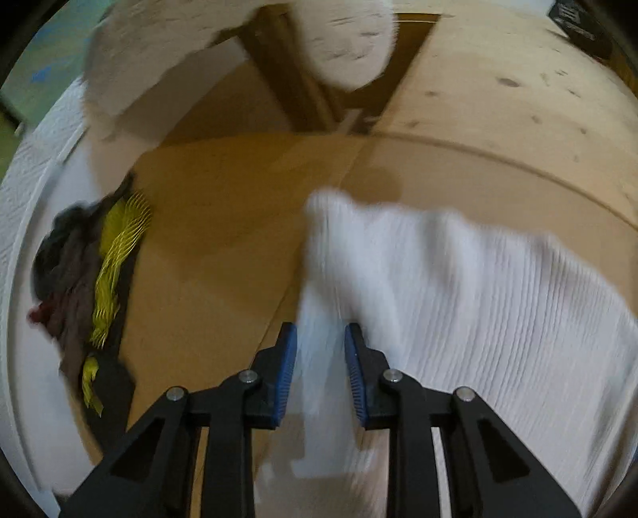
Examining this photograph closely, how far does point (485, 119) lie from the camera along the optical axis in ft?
0.52

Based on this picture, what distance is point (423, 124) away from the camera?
18.2 cm

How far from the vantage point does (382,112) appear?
0.21m

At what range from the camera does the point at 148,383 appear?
19.4cm

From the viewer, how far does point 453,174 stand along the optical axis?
6.02 inches

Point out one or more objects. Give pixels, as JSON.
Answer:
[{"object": "cloth-covered wooden chair", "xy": [279, 60]}]

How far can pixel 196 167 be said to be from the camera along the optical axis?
32.2 cm

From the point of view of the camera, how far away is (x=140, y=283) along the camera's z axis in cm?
26.4

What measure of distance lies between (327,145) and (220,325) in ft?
0.62

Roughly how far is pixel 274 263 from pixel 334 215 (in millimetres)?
64

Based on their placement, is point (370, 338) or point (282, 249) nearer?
point (370, 338)

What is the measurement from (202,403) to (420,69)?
0.38 m

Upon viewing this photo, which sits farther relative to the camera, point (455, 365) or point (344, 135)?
point (344, 135)

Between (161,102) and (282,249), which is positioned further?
(161,102)

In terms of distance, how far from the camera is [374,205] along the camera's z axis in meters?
0.17

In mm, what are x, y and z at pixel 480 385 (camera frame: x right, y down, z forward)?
(86, 64, 99)

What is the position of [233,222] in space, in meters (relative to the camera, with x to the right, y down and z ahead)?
(-0.082, -0.042, 0.224)

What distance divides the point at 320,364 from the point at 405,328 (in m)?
0.05
